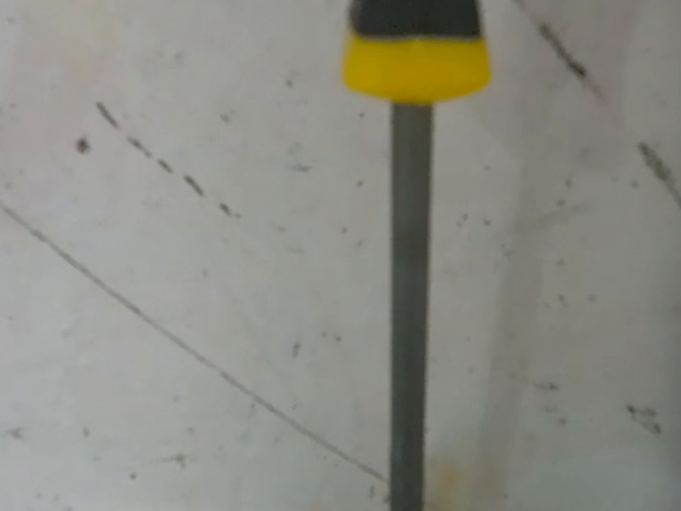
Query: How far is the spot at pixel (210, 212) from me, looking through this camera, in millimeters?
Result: about 95 mm
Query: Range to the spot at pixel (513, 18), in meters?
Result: about 0.081 m
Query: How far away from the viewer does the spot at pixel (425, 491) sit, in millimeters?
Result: about 105 mm
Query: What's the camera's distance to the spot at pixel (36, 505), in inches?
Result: about 4.5 in
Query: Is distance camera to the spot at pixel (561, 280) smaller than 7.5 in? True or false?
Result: true
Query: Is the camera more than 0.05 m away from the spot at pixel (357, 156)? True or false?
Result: true
